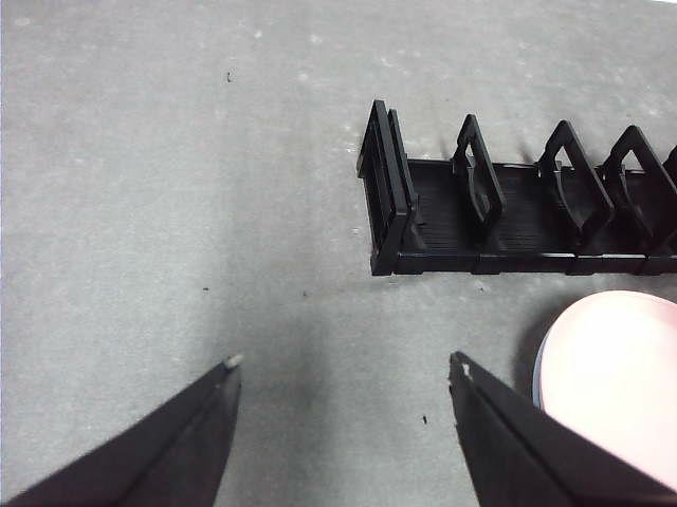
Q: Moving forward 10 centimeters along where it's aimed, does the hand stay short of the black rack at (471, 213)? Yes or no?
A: yes
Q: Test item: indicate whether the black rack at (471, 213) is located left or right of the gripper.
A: Pretty sure it's right.
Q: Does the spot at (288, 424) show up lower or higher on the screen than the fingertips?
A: In the image, the spot at (288, 424) appears lower than the fingertips.
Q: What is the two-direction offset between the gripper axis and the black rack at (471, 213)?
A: The gripper should go 10.6 centimeters to the right and 4.1 centimeters down.
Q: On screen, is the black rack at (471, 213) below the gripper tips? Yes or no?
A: No.
